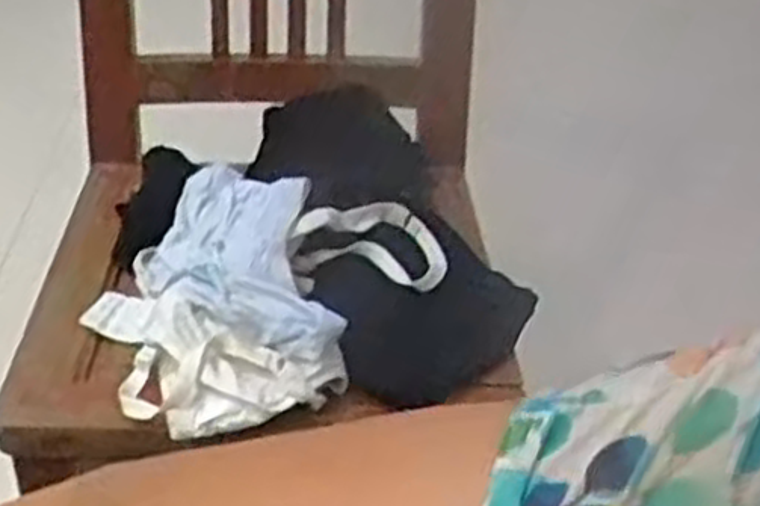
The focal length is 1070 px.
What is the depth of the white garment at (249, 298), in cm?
79.7
